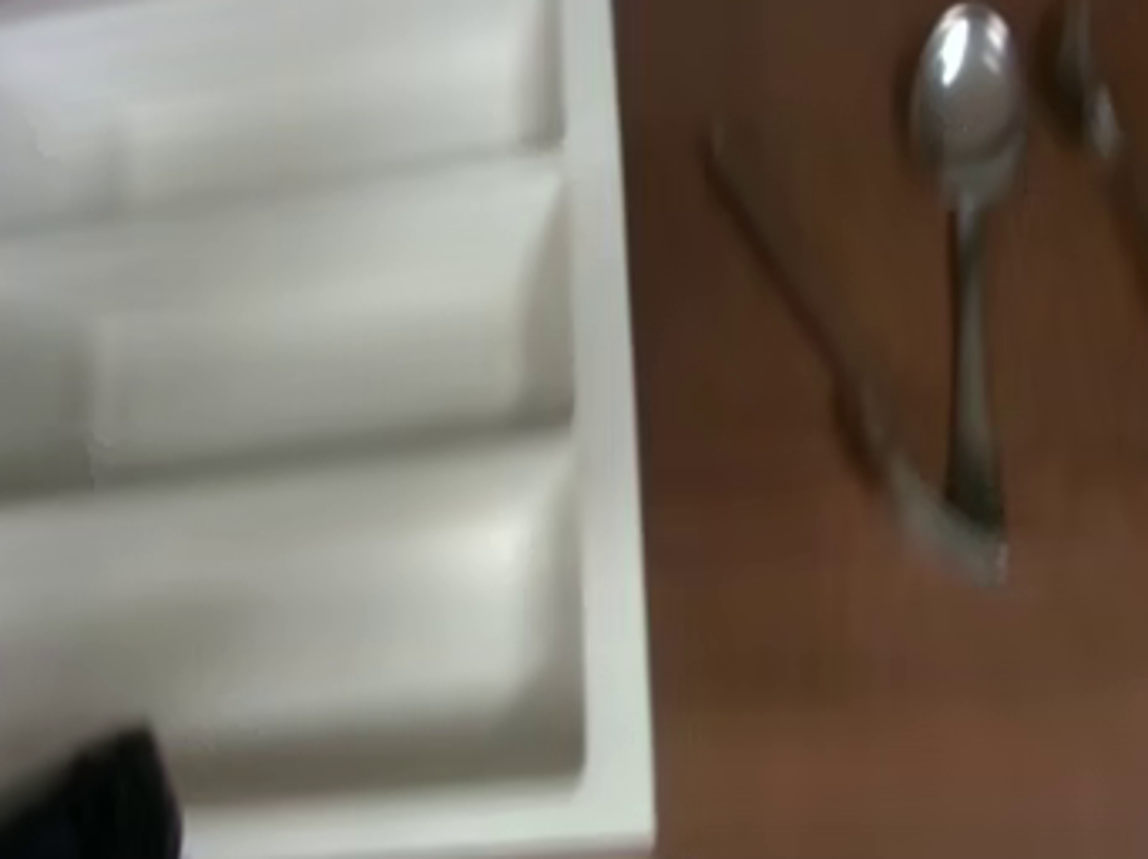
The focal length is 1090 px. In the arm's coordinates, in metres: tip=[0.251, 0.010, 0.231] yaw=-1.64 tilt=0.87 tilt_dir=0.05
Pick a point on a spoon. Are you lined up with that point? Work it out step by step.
Spoon: pixel (968, 85)
Spot straight below the gripper: (813, 850)
Offset right in the picture ~ 0.067 m
Offset up in the picture ~ 0.254 m
Picture right, in the arm's axes = (cos(yaw), sin(yaw)) = (cos(-1.64), sin(-1.64)) = (-0.069, -0.998)
Picture up, in the arm's axes = (-sin(yaw), cos(yaw)) = (0.998, -0.069)
Move = offset right * picture right + offset up * picture up = 0.067 * (-0.069, -0.998) + 0.254 * (0.998, -0.069) = (0.249, -0.084) m
Goal = tip + move = (0.251, 0.010) + (0.249, -0.084) = (0.500, -0.074) m
Distance to move = sqrt(0.249**2 + (-0.084)**2) = 0.263 m
Lined up (within 0.02 m)? 0.263 >= 0.02, so no
